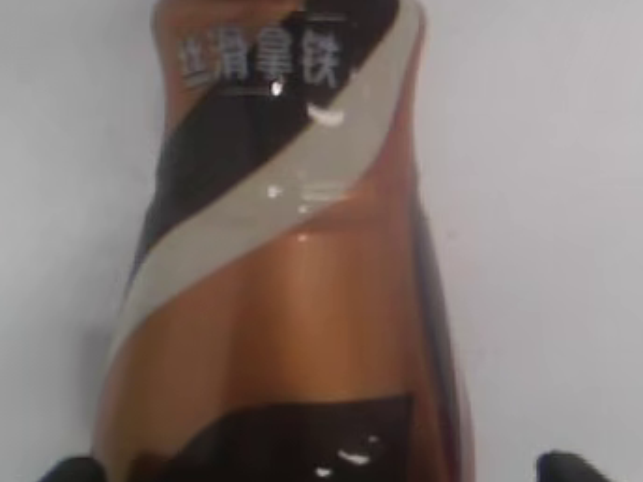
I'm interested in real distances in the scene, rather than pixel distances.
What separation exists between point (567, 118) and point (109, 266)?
8.4 cm

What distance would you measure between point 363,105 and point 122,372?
4.8cm

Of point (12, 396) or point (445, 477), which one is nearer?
point (445, 477)

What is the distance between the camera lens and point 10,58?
0.158 metres

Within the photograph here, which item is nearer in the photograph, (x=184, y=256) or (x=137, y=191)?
(x=184, y=256)

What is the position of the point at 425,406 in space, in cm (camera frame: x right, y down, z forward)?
(1.4, 2.2, 12.0)

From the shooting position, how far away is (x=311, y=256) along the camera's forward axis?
0.380 feet

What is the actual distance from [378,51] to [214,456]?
0.056 metres

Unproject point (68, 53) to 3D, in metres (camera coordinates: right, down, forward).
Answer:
(-0.043, -0.032, 0.158)

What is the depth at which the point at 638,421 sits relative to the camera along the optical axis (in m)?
0.170

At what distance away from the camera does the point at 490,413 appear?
0.555 ft

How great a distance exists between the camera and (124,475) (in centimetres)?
11.8

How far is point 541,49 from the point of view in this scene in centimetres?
15.8

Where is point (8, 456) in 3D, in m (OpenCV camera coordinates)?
(-0.059, 0.041, 0.170)

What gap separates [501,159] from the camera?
161 millimetres

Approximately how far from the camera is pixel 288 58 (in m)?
0.117

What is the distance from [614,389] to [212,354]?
0.283 feet

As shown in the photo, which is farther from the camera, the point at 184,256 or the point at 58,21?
the point at 58,21

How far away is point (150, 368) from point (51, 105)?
2.43 inches

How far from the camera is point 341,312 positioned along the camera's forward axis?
0.381ft

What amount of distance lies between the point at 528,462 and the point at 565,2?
8.2 centimetres
